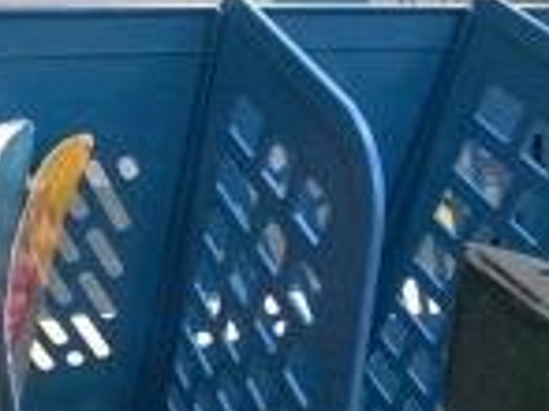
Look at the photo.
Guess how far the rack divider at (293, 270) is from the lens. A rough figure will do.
I'd estimate 20 cm.

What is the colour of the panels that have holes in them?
The panels with holes are blue.

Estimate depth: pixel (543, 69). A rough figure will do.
Roughly 24 cm from the viewpoint.

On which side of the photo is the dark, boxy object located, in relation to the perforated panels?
The dark, boxy object is at the lower right, next to the rightmost perforated panel.

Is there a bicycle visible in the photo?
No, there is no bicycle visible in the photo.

